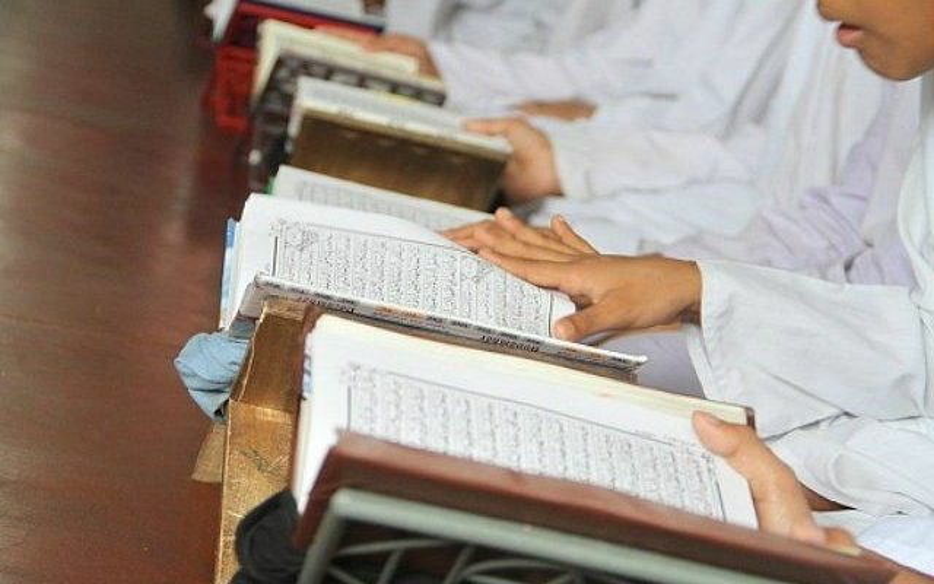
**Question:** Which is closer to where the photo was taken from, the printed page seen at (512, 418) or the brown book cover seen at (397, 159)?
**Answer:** the printed page

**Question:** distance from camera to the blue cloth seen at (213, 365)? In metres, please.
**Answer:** about 1.504 m

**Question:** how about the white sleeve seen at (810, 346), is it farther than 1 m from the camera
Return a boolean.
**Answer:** true

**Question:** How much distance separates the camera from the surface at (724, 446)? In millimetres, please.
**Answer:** about 1311 mm

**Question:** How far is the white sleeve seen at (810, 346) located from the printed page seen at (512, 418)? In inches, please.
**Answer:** about 16.7 in

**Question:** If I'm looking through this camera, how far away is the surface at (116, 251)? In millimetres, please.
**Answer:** about 2040 mm

